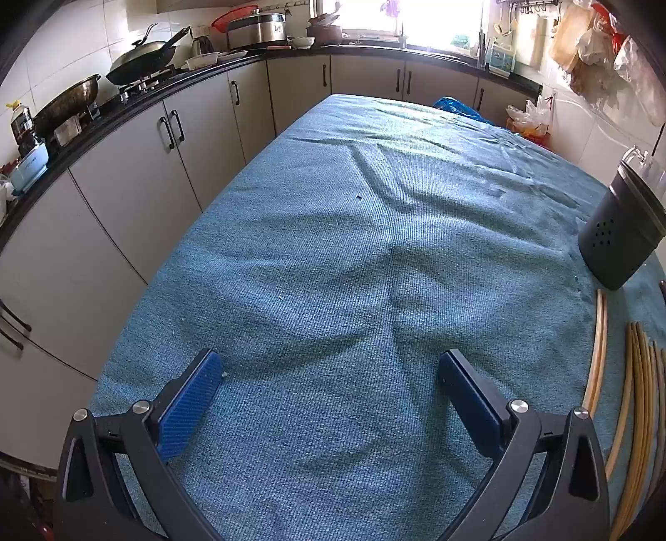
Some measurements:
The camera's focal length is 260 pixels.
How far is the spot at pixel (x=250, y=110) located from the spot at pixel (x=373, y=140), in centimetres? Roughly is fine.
Taking depth into account, the spot at pixel (x=250, y=110) and the spot at pixel (x=373, y=140) are 115 centimetres apart.
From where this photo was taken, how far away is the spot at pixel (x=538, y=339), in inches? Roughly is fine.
The estimated depth of the spot at pixel (x=538, y=339) from the camera is 4 inches.
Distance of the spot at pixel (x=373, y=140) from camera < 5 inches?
Nope.
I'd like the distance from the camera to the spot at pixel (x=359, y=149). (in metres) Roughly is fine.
The distance between the lens and the spot at pixel (x=359, y=149) is 0.23 metres.
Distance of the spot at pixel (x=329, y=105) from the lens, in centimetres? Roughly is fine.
The range from the camera to the spot at pixel (x=329, y=105) is 33 centimetres.
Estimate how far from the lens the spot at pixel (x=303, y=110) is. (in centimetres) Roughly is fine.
Along the camera's viewing axis, the spot at pixel (x=303, y=110) is 121 centimetres out.
